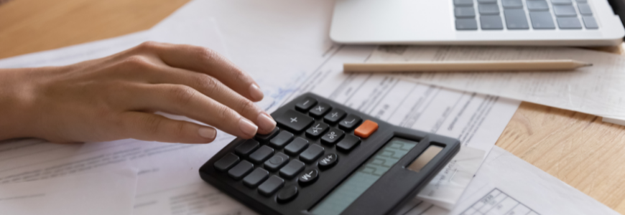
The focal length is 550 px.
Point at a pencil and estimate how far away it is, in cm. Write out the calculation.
Location: (468, 66)
Opposite edges: (343, 68), (590, 64)
Size in the image = sqrt((590 - 343)**2 + (68 - 64)**2) = 247 px
Physical size ~ 17.8 cm
Distance = focal length * physical size / size in the image = 550 * 17.8 / 247 = 39.6 cm
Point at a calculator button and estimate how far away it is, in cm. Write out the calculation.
Location: (294, 120)
Opposite edges: (276, 118), (312, 122)
Size in the image = sqrt((312 - 276)**2 + (122 - 118)**2) = 36 px
Physical size ~ 2.3 cm
Distance = focal length * physical size / size in the image = 550 * 2.3 / 36 = 35.1 cm
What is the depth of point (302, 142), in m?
0.32
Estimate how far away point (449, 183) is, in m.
0.30
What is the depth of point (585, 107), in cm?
35.1
